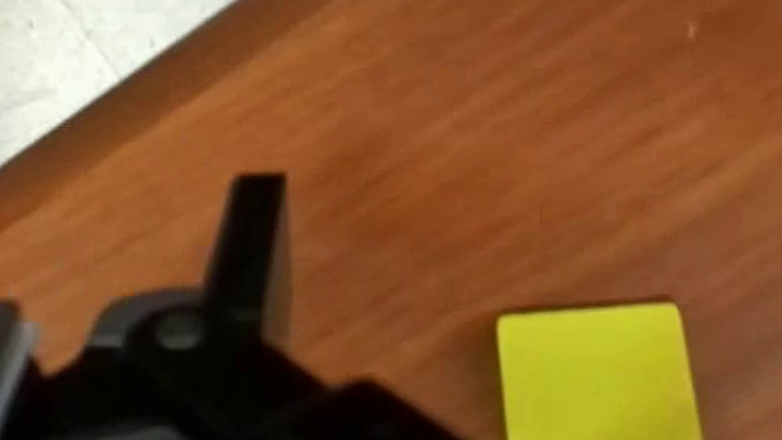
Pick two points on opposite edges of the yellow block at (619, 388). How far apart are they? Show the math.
Physical size: about 3.0 cm
Edge pixels: (502, 401), (692, 380)
Size in the image = sqrt((692 - 502)^2 + (401 - 380)^2) = 191 px
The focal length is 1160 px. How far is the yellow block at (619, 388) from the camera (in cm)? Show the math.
Depth = focal length * physical size / size in the image = 1160 * 3.0 / 191 = 18.2 cm
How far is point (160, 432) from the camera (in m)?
0.107
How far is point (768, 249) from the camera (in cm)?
18.4
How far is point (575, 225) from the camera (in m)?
0.185
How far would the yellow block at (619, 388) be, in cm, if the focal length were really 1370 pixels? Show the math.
Depth = focal length * physical size / size in the image = 1370 * 3.0 / 191 = 21.5 cm
